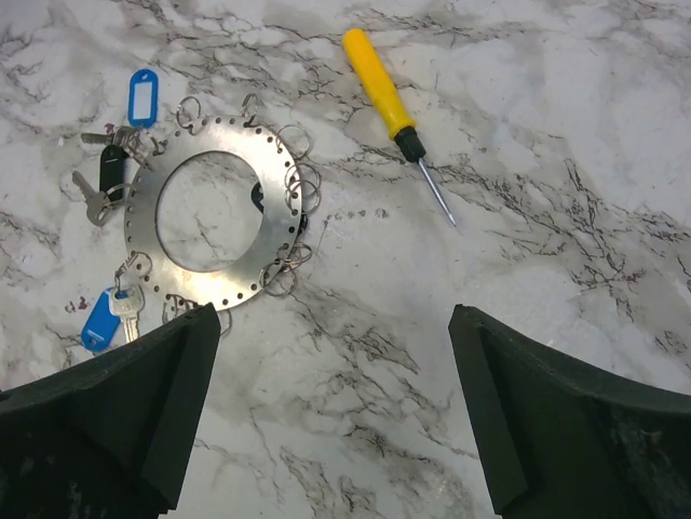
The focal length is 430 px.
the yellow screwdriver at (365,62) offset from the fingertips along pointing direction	19 centimeters
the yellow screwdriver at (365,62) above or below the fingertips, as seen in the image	Above
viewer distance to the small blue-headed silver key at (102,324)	30 centimeters
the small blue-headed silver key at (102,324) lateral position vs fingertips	17 centimeters to the left
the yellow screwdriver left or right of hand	Right
